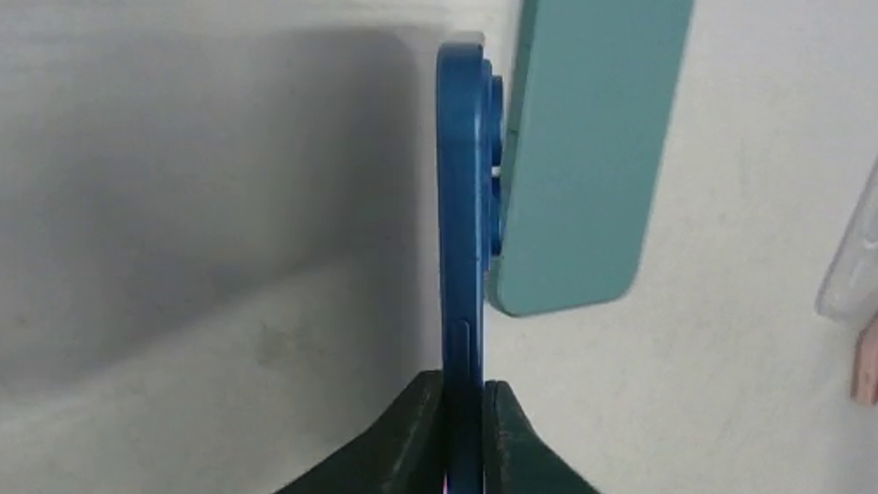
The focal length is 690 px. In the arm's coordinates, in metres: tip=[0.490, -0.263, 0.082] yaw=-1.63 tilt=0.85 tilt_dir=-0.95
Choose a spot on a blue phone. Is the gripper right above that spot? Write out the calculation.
Blue phone: pixel (468, 87)
Spot straight below the gripper: (463, 390)
Error right in the image ≈ -0.002 m
Error up in the image ≈ 0.063 m
Image right, in the arm's axes = (cos(yaw), sin(yaw)) = (cos(-1.63), sin(-1.63)) = (-0.059, -0.998)
Image up, in the arm's axes = (-sin(yaw), cos(yaw)) = (0.998, -0.059)
Move = error right × image right + error up × image up = -0.002 × (-0.059, -0.998) + 0.063 × (0.998, -0.059) = (0.063, -0.002) m
New position = tip + move = (0.490, -0.263) + (0.063, -0.002) = (0.553, -0.265) m
Length of the move = √(0.063² + (-0.002)²) = 0.063 m
Lined up (within 0.02 m)? 0.063 ≥ 0.02, so no
